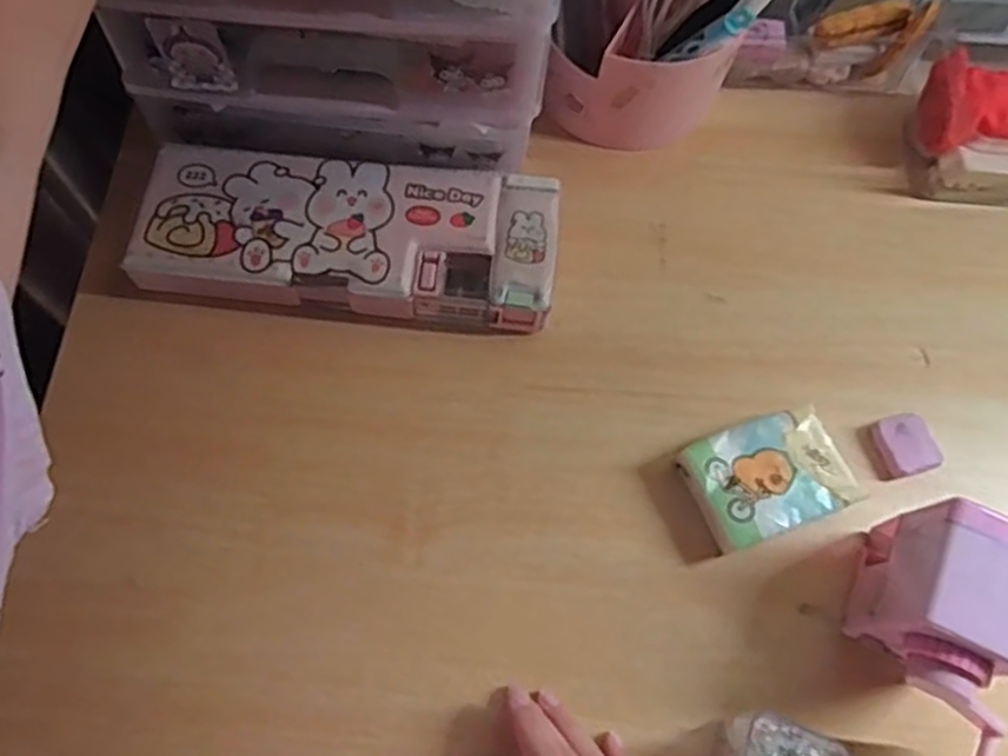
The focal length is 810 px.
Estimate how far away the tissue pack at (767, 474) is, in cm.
40.7
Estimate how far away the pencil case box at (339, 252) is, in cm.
46.5
